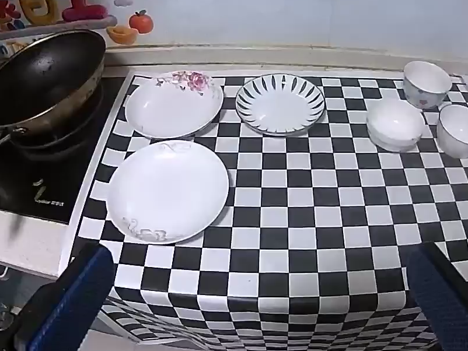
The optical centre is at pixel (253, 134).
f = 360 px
Give the 3D coordinates of the wok relative to the camera origin, in inches, with the axis convention x forward, y right, z up. (25.6, -17.9, 4.5)
